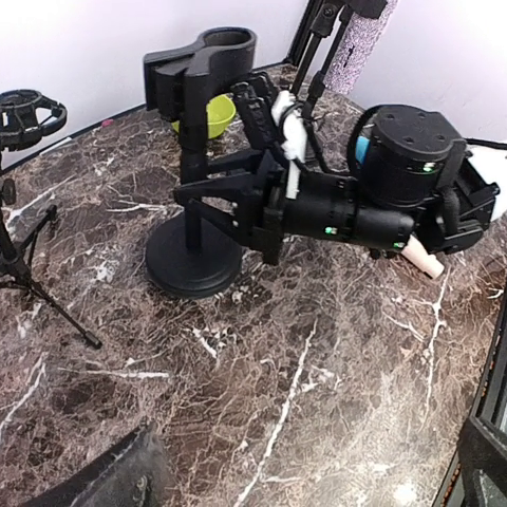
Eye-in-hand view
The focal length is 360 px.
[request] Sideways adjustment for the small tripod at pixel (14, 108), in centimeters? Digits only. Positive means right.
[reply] -24.7
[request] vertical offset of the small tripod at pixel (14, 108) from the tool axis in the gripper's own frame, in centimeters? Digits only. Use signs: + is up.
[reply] 11.1
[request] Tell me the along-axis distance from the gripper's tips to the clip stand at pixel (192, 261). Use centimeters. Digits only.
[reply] 27.4
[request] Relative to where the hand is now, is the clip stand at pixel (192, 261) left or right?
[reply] left
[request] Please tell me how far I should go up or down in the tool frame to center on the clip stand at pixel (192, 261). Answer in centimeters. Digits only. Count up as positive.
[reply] -7.0
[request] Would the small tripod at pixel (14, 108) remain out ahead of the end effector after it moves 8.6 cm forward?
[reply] Yep
